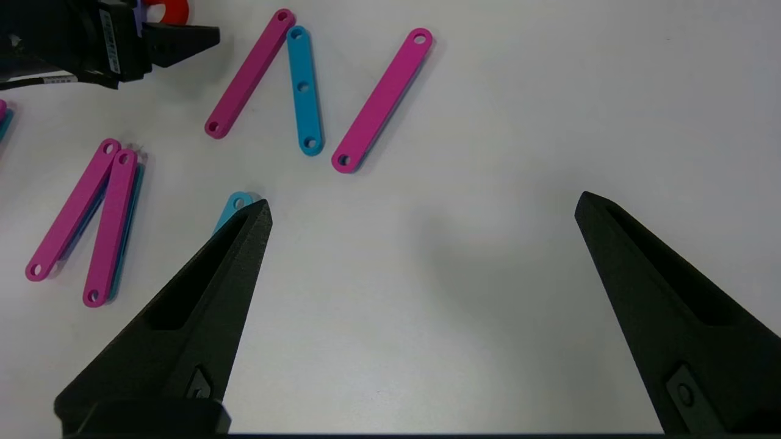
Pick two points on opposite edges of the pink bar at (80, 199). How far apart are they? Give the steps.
True size ≈ 12.9 cm
Edge pixels: (32, 280), (116, 140)
Apparent size = √((116 − 32)² + (280 − 140)²) = 163 px
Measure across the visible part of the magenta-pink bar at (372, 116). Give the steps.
True size ≈ 13.1 cm
Edge pixels: (338, 171), (427, 30)
Apparent size = √((427 − 338)² + (171 − 30)²) = 167 px
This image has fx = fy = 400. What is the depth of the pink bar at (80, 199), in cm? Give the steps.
Depth = focal length × true size ÷ apparent size = 400 × 12.9 ÷ 163 = 31.7 cm
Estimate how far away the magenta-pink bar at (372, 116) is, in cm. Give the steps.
Depth = focal length × true size ÷ apparent size = 400 × 13.1 ÷ 167 = 31.4 cm
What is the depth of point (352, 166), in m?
0.29
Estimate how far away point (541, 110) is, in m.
0.29
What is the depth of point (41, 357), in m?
0.31
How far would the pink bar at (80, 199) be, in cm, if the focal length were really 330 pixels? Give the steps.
Depth = focal length × true size ÷ apparent size = 330 × 12.9 ÷ 163 = 26.1 cm
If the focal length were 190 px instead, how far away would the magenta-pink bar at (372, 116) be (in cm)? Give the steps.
Depth = focal length × true size ÷ apparent size = 190 × 13.1 ÷ 167 = 14.9 cm
